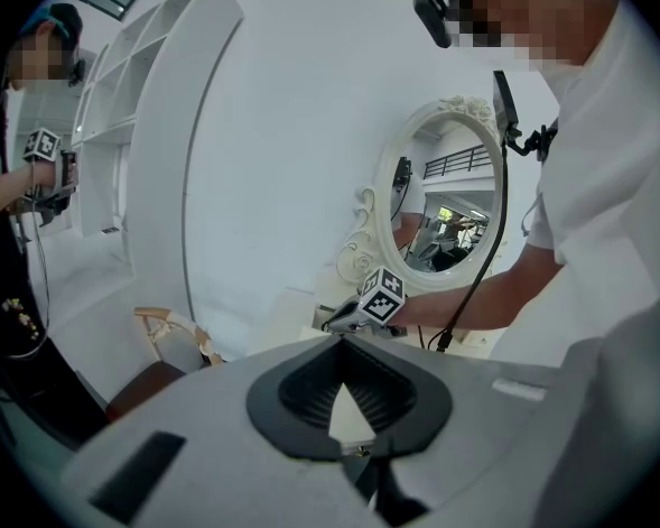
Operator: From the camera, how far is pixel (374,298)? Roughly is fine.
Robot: That's 12 inches.
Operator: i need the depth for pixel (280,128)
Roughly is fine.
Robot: The camera is 18 inches from pixel (280,128).
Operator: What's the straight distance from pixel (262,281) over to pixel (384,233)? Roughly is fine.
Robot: About 20 inches apart.
